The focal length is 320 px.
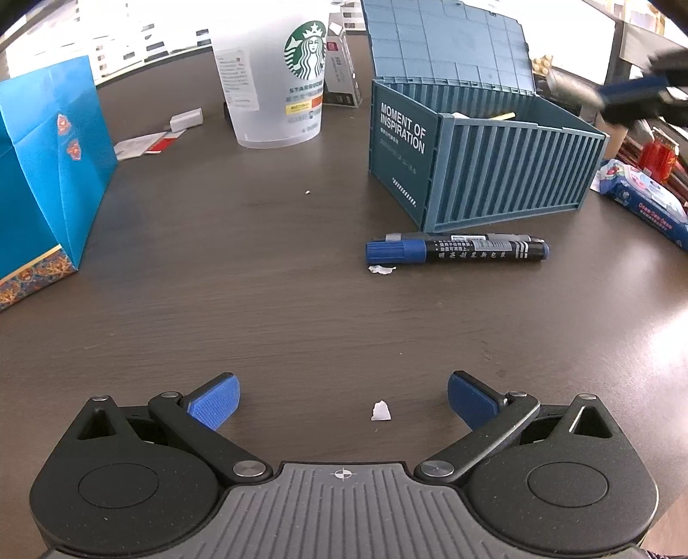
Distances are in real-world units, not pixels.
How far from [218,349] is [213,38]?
0.32 m

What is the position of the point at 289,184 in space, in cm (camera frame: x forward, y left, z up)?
(28.2, 5.2, 10.4)

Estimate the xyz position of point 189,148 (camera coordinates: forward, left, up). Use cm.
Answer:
(36.7, 21.5, 20.4)

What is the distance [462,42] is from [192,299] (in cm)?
33.7

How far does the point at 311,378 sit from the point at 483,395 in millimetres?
86

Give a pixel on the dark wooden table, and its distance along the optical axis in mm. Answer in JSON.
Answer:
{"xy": [215, 280], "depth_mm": 203}

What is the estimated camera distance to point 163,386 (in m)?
0.15

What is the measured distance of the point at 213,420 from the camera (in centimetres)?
10.6

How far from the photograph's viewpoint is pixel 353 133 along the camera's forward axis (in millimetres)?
366

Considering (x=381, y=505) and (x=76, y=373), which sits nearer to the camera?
(x=381, y=505)

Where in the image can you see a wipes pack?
(645, 207)

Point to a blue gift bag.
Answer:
(43, 172)

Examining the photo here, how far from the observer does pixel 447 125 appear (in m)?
0.16

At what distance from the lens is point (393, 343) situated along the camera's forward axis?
0.563 ft

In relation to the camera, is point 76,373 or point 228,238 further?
point 228,238

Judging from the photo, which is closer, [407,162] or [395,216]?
[407,162]

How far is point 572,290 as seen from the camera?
7.73 inches

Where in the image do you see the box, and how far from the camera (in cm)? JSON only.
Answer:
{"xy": [486, 159], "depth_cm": 19.3}

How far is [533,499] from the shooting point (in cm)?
4.2

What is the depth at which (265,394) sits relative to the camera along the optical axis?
0.498 ft

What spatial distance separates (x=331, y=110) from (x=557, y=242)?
0.38 meters
